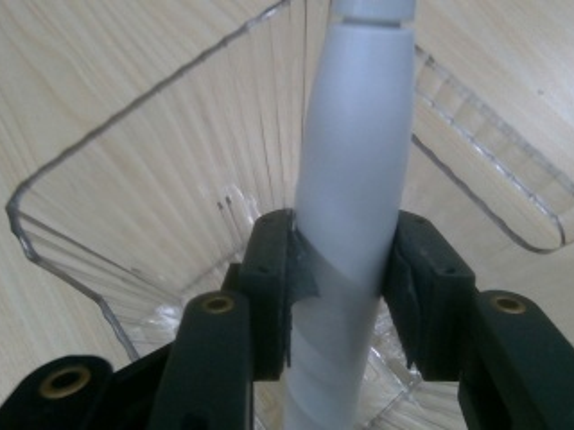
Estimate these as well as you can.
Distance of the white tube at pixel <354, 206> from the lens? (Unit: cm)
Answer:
8.3
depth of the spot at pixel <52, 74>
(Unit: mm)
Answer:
223
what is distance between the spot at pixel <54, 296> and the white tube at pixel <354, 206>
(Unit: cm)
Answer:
15.9
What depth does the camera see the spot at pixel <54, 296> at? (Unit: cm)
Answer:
18.0
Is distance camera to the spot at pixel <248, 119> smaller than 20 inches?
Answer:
Yes
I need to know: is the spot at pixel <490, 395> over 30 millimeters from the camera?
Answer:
Yes
